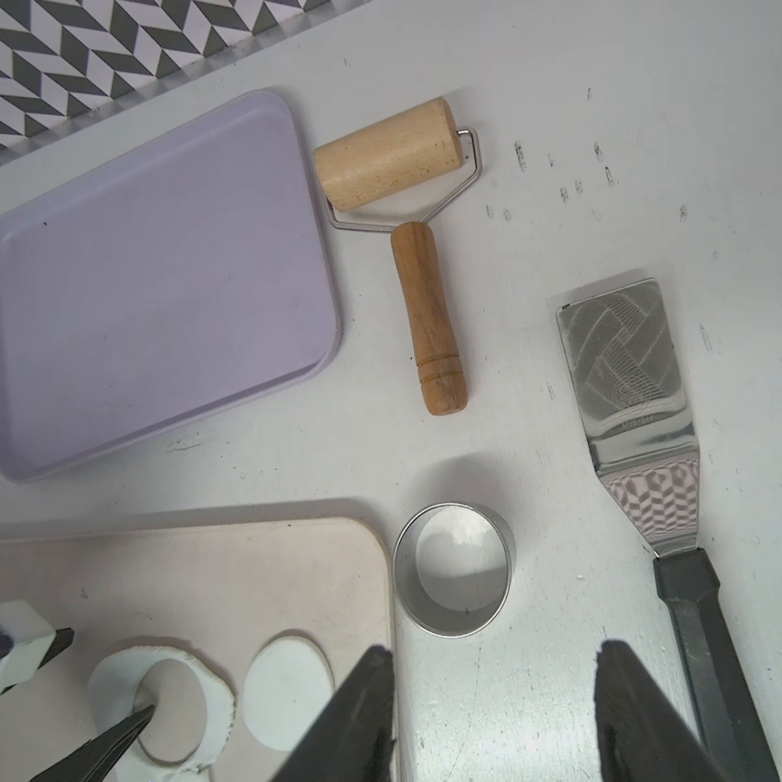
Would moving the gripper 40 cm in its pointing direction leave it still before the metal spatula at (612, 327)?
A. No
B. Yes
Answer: A
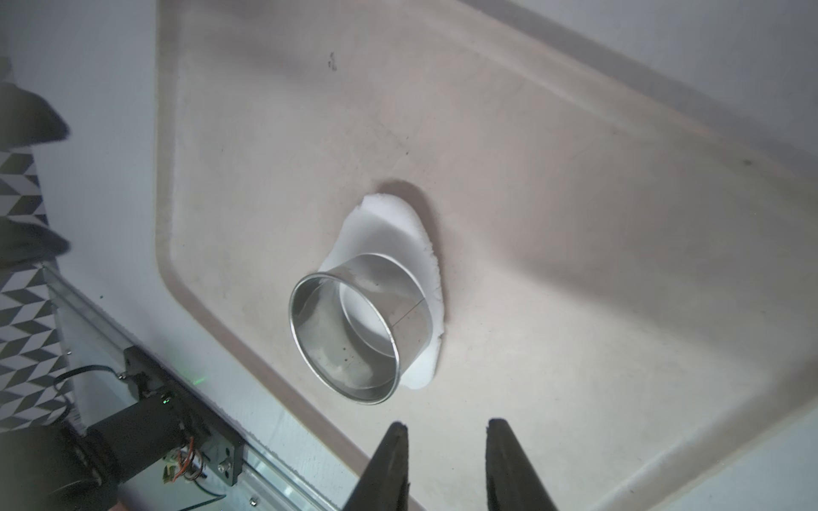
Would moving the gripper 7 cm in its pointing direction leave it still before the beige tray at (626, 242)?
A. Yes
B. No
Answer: B
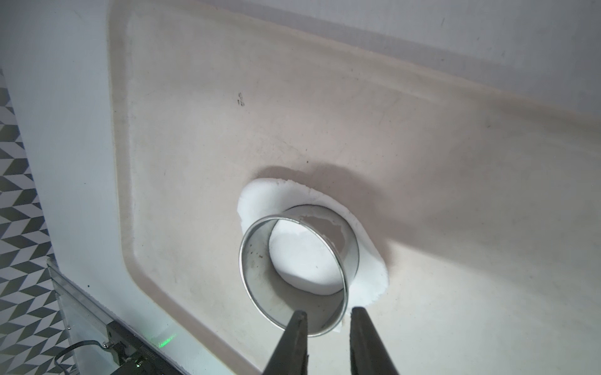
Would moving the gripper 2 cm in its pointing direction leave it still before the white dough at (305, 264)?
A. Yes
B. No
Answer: A
